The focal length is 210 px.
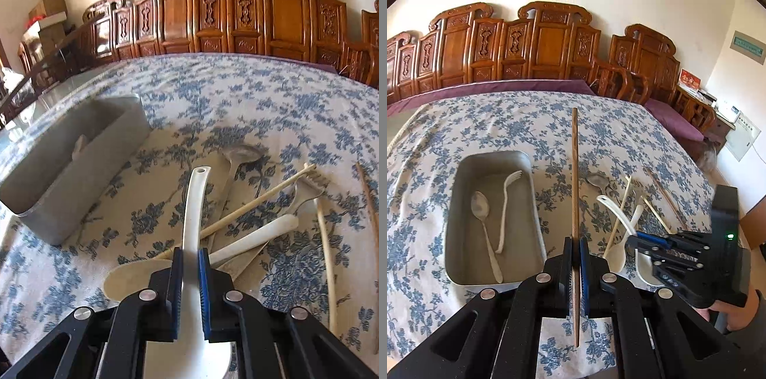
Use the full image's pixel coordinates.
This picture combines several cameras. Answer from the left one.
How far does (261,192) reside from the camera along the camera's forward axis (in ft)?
0.62

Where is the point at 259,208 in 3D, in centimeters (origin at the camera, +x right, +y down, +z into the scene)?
(6.2, 1.6, 17.8)

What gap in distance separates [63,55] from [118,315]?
6.727 ft

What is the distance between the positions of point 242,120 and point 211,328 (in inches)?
10.54

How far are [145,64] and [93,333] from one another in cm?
73.6

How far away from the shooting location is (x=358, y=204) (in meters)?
0.16

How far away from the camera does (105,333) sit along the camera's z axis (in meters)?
0.06

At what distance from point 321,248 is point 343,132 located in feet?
0.67

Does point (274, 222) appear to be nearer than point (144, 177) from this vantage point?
Yes

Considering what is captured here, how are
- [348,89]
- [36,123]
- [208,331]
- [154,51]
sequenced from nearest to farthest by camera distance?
[208,331] → [348,89] → [36,123] → [154,51]

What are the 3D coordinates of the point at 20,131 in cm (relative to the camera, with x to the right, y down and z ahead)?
(-51.4, -18.8, 47.0)

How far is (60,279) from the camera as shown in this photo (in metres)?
0.15

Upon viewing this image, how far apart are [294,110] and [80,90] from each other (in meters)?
0.62

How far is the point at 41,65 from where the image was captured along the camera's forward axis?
1.31m

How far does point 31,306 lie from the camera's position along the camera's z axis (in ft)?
0.44

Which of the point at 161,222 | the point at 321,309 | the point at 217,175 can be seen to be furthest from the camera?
the point at 217,175

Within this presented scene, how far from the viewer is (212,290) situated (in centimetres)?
8.2

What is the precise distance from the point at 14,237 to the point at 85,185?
0.14 metres

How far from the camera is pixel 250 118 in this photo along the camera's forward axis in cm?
28.0

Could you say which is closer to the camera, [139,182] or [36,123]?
[139,182]

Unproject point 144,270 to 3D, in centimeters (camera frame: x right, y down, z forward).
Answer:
(-3.3, 5.9, 14.2)

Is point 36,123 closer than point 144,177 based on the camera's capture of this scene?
No

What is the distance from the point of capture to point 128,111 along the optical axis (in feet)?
0.75
